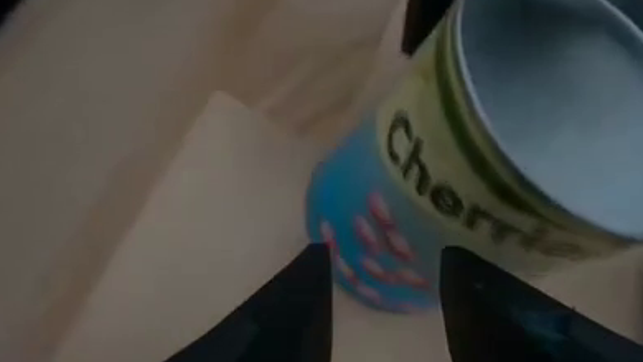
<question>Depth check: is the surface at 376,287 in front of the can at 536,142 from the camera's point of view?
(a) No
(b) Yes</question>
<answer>a</answer>
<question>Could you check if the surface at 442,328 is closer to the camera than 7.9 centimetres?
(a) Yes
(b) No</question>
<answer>b</answer>
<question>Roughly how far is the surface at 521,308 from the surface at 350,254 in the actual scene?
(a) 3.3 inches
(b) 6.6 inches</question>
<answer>a</answer>
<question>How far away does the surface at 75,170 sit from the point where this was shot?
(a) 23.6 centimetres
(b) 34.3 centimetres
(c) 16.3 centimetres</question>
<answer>c</answer>
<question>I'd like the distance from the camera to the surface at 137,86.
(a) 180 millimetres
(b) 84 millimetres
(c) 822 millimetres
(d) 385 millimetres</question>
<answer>a</answer>
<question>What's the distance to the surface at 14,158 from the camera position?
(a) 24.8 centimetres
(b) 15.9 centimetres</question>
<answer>b</answer>
